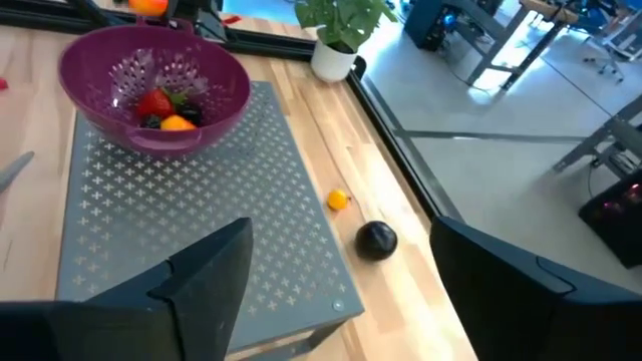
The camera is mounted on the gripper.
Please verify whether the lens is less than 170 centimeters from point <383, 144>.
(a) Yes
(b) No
(a) Yes
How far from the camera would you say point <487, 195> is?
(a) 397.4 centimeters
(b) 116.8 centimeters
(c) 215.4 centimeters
(c) 215.4 centimeters
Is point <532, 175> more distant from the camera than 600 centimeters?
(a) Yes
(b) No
(b) No
